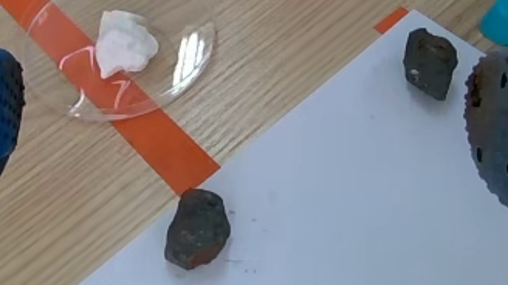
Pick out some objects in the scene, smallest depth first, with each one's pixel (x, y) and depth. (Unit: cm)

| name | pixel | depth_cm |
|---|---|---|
| dark rock | [200, 228] | 20.1 |
| dark rock | [431, 61] | 23.4 |
| white crumpled lump | [124, 44] | 26.2 |

